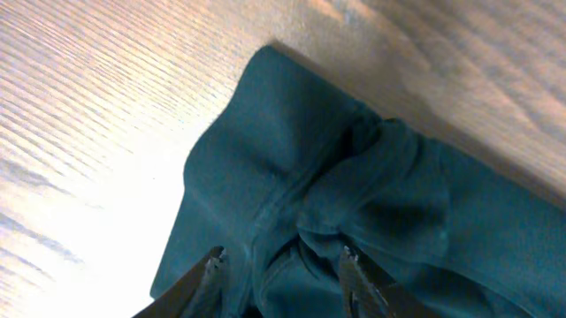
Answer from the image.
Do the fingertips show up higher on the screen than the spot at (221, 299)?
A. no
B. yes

B.

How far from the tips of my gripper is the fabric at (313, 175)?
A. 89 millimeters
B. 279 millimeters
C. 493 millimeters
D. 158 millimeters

A.

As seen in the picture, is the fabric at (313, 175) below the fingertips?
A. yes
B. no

B.

